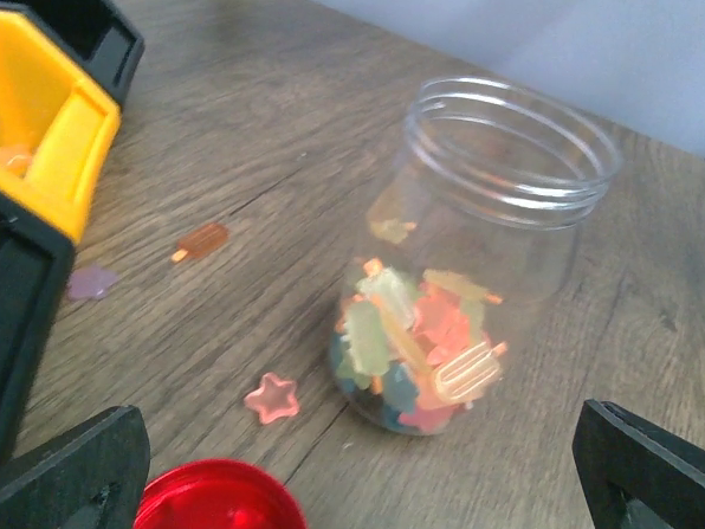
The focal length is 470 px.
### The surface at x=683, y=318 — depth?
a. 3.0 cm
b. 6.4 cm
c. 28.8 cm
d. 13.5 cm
c

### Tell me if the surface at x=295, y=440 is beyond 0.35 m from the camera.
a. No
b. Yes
a

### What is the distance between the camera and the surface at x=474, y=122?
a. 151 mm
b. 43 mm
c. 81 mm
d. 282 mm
a

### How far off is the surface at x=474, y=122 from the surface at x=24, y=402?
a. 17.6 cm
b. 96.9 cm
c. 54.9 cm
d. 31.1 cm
a

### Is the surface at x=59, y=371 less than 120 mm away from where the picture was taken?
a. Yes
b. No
b

